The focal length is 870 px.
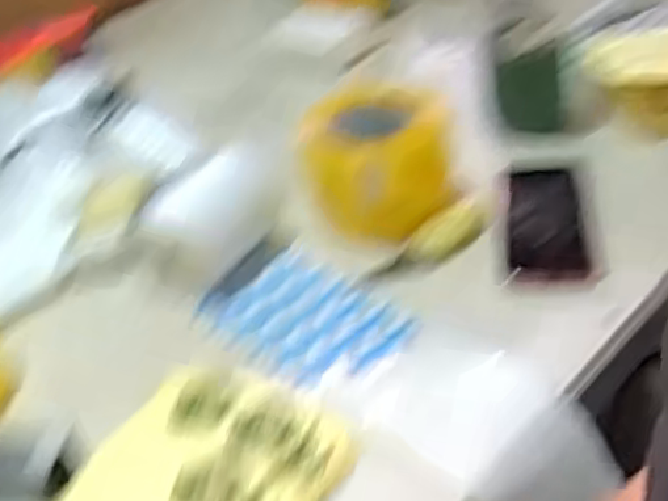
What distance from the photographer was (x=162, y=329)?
0.727m

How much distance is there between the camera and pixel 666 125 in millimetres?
829

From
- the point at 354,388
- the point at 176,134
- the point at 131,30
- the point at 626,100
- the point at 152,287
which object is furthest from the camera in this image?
the point at 131,30

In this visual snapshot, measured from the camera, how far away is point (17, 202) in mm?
874

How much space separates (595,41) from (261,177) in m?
0.444

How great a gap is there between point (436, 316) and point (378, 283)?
0.206 feet

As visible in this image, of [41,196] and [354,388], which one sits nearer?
[354,388]

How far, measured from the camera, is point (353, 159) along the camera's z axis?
0.776m

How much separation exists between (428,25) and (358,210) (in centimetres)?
40.6

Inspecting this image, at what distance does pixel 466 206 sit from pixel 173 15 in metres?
0.695

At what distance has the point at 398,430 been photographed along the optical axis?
0.606 metres

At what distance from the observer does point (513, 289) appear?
0.701 meters

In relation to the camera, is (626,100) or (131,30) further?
(131,30)

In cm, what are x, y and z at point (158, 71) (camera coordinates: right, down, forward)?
(-26.9, -27.4, 132.4)

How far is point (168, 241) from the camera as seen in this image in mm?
752

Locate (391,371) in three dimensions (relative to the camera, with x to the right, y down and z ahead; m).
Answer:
(0.043, 0.090, 0.652)

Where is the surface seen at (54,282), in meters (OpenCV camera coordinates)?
(-0.247, 0.028, 0.763)

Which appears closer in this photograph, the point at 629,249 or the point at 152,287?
the point at 152,287

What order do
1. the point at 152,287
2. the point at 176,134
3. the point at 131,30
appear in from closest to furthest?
the point at 152,287 → the point at 176,134 → the point at 131,30

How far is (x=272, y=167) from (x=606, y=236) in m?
0.341

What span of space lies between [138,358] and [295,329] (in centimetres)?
13.0

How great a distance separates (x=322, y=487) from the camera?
0.571 metres
